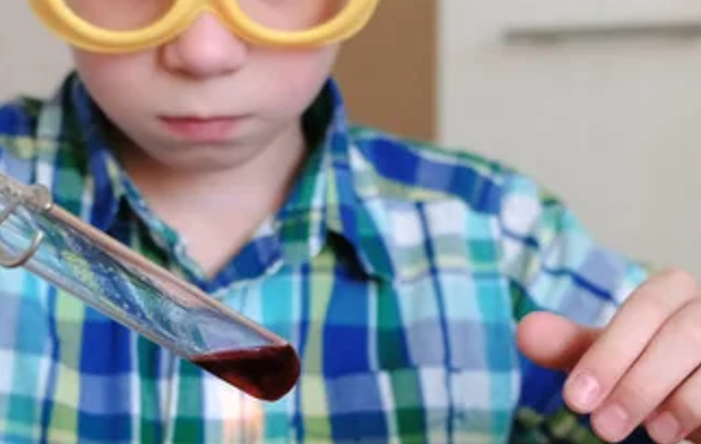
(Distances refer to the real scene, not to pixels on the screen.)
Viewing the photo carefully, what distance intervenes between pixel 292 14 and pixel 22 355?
0.96ft

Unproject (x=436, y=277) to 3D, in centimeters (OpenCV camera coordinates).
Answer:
(6, 4, 110)

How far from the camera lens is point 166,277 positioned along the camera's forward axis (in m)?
0.55

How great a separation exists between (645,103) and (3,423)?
1249 mm

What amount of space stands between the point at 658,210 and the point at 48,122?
113 cm

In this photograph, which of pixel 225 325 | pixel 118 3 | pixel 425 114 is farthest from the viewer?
pixel 425 114

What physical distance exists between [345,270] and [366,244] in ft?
0.08

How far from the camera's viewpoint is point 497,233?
3.71 ft

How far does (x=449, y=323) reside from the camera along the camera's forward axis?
1.09m

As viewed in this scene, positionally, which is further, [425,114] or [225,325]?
[425,114]

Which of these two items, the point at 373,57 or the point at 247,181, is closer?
the point at 247,181

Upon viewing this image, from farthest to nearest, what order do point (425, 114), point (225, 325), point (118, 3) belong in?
point (425, 114)
point (118, 3)
point (225, 325)

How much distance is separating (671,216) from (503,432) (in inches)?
40.4

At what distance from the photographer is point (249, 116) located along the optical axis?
98 centimetres

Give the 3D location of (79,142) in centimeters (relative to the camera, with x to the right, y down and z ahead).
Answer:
(-20, -6, 111)

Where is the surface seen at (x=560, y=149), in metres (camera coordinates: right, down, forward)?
(0.29, -0.10, 2.13)

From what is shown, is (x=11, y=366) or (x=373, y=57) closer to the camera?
(x=11, y=366)

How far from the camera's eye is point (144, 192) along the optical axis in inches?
43.4

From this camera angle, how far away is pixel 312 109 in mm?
1161

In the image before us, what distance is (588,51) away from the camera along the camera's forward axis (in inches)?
83.2

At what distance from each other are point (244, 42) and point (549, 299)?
308mm

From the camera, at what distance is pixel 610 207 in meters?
2.09

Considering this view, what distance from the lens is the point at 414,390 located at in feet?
3.53
